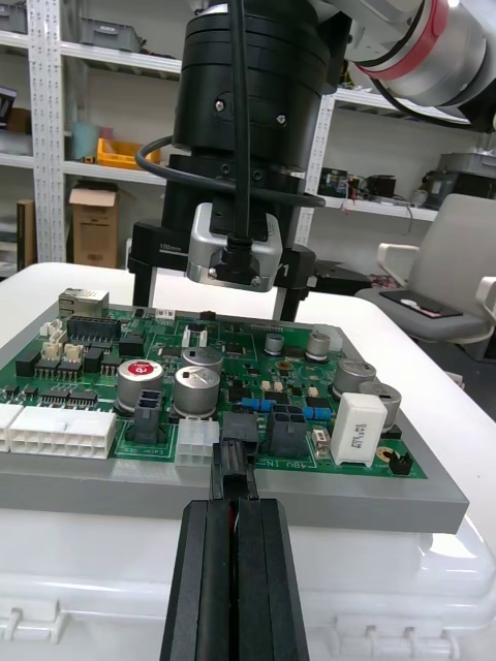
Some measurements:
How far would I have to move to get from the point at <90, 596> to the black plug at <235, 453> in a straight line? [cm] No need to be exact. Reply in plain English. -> In the real scene, the point at <90, 596> and the black plug at <235, 453> are separated by 8cm, point to point.
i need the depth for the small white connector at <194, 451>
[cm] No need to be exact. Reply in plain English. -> The camera sees the small white connector at <194, 451> at a depth of 13cm.
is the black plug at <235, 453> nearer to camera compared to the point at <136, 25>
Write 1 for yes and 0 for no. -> 1
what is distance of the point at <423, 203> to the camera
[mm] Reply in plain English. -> Measured from the camera, the point at <423, 203> is 2688mm away.
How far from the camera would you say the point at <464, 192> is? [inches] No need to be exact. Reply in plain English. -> The point at <464, 192> has a depth from the camera of 96in.
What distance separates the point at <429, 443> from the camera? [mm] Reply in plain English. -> Measured from the camera, the point at <429, 443> is 434mm away.
